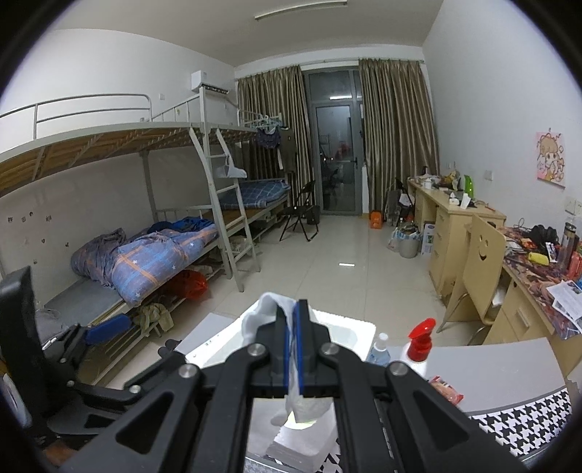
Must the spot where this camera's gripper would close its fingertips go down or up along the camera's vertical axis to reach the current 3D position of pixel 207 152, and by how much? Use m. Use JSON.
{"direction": "up", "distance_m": 0.849}

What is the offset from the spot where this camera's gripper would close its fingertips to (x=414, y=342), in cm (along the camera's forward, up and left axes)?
(7.7, -7.0, -13.7)

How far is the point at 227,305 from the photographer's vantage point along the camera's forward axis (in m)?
1.757

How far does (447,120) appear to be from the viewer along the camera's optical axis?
2.079 m

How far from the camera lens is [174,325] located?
59.58 inches

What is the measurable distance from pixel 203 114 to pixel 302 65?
2.553 meters

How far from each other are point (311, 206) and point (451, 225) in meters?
2.081

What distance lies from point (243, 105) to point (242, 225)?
271.9 cm

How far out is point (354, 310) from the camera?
159.2 centimetres

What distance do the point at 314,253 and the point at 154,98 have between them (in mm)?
2786

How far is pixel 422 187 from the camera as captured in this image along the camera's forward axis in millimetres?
2170

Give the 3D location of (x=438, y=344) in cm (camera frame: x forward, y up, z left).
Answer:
(110.1, -61.7, -93.7)

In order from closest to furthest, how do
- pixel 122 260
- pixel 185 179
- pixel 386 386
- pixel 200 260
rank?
pixel 386 386 → pixel 122 260 → pixel 200 260 → pixel 185 179

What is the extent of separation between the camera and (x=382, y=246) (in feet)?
8.370

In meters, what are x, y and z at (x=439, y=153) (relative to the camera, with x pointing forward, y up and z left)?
(2.628, 1.443, -2.268)

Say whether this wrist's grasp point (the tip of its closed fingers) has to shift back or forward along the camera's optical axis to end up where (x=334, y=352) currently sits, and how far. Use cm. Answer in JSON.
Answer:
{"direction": "back", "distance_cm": 5.3}

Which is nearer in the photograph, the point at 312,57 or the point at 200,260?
the point at 200,260

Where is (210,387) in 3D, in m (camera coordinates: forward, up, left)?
(0.063, -0.049, 0.028)

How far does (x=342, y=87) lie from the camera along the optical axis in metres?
2.937

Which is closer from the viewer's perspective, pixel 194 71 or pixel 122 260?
pixel 122 260

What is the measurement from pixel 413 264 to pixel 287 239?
5.413 ft

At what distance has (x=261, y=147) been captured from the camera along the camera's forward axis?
360.0 cm

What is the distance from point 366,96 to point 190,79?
8.753ft

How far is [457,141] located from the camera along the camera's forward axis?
1914 mm

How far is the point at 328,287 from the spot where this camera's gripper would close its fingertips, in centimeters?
183.3

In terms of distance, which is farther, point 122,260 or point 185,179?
point 185,179

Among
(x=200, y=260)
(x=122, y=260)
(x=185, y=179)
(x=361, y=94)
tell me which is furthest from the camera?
(x=361, y=94)
